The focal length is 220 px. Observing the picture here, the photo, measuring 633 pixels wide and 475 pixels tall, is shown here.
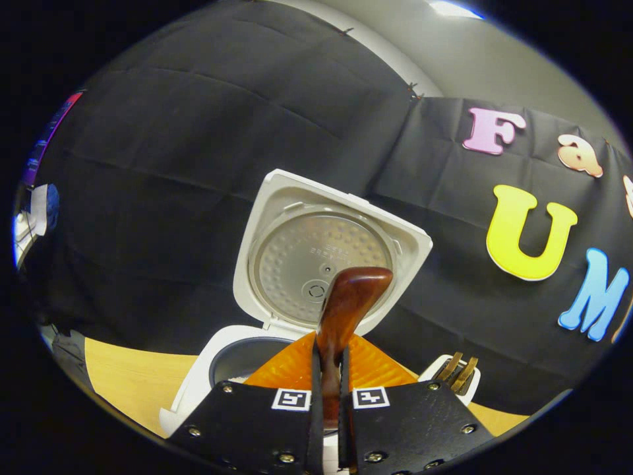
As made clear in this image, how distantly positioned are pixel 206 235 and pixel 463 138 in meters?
1.178

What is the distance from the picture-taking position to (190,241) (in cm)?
72.7

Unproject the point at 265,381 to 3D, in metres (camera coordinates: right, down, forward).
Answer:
(-0.025, 0.076, 0.076)

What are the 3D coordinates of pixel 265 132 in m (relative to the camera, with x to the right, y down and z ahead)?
(-0.205, -0.465, 0.724)

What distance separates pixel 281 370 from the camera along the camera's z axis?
0.087m

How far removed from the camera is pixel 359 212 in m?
0.237

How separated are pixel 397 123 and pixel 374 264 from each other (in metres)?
1.136

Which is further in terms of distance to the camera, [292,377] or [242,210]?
[242,210]

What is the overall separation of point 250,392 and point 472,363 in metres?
0.393

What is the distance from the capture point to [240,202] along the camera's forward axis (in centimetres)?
79.7

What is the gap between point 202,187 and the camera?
0.699 meters

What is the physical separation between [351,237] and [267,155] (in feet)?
2.214

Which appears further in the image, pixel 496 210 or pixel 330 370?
pixel 496 210

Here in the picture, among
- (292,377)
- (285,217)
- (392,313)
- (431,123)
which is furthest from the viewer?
(431,123)

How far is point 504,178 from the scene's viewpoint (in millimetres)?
517

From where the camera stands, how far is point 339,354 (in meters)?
0.105

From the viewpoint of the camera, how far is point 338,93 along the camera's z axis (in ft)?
2.563

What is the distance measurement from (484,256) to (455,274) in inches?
4.89

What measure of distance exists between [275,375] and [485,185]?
2.802 ft

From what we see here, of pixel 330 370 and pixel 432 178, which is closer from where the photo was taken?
pixel 330 370

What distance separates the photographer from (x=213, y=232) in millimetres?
773

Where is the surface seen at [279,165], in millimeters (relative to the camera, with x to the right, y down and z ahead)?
(-152, -327, 803)

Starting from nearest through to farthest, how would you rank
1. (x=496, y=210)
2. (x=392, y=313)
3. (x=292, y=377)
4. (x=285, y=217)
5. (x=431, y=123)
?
(x=292, y=377) → (x=285, y=217) → (x=496, y=210) → (x=392, y=313) → (x=431, y=123)
